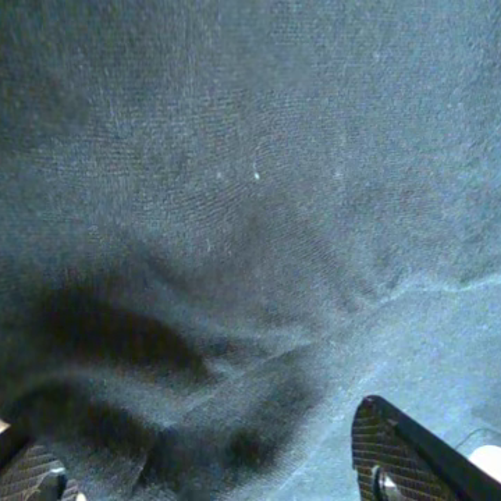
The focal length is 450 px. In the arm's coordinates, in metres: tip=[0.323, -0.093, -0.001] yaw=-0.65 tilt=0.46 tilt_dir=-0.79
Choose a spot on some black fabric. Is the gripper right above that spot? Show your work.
Black fabric: at (235, 209)
Where the gripper would land: (188, 362)
Gap right in the image ≈ 0.012 m
Gap up in the image ≈ 0.037 m
Image right, in the arm's axes = (cos(yaw), sin(yaw)) = (cos(-0.65), sin(-0.65)) = (0.796, -0.605)
Image up, in the arm's axes = (-sin(yaw), cos(yaw)) = (0.605, 0.796)
Move = gap right · image right + gap up · image up = 0.012 · (0.796, -0.605) + 0.037 · (0.605, 0.796) = (0.032, 0.022) m
New position = tip + move = (0.323, -0.093) + (0.032, 0.022) = (0.355, -0.071) m
Length of the move = √(0.032² + 0.022²) = 0.039 m
Lined up (within 0.02 m)? 0.039 ≥ 0.02, so no
